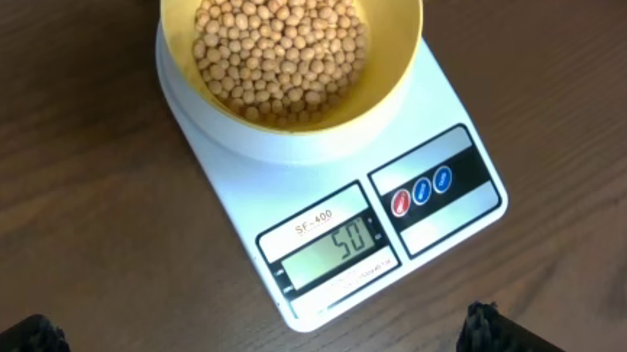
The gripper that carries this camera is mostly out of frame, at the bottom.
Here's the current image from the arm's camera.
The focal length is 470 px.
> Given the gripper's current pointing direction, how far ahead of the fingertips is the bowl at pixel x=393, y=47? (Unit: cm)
~16.0 centimetres
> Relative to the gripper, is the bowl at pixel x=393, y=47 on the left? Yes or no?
no
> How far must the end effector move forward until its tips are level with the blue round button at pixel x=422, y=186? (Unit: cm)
~16.9 centimetres
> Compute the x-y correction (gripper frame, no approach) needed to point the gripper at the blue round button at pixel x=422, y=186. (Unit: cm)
right by 9.1 centimetres, then down by 5.2 centimetres
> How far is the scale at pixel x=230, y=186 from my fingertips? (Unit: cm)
~16.6 centimetres
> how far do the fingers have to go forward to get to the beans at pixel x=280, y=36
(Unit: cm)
~17.9 centimetres
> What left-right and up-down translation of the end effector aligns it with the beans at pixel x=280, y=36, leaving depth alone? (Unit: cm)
right by 0.9 centimetres, then up by 3.0 centimetres
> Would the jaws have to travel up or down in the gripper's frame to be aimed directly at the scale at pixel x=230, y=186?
down
